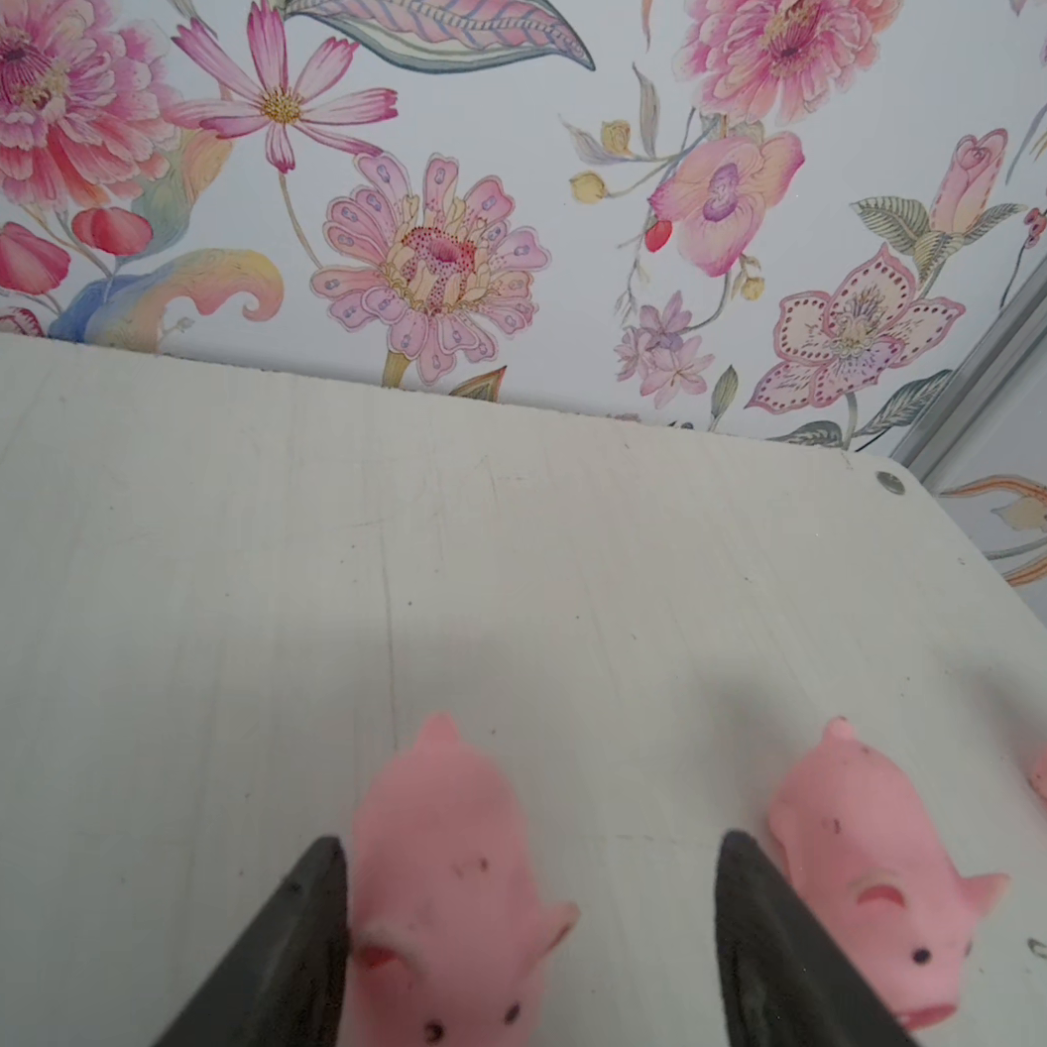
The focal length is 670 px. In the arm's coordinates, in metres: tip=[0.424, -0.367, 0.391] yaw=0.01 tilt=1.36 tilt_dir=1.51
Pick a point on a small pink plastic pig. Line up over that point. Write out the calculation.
Small pink plastic pig: at (865, 859)
Going straight down, the gripper lands at: (512, 902)
Offset right in the picture ≈ 0.068 m
Offset up in the picture ≈ 0.014 m
Picture right, in the arm's axes = (cos(yaw), sin(yaw)) = (cos(0.01), sin(0.01)) = (1.000, 0.010)
Picture up, in the arm's axes = (-sin(yaw), cos(yaw)) = (-0.010, 1.000)
Move = offset right × picture right + offset up × picture up = 0.068 × (1.000, 0.010) + 0.014 × (-0.010, 1.000) = (0.068, 0.015) m
Target = tip + move = (0.424, -0.367) + (0.068, 0.015) = (0.492, -0.352) m
Length of the move = √(0.068² + 0.015²) = 0.070 m
Lined up to begin with (within 0.02 m)? 0.070 ≥ 0.02, so no
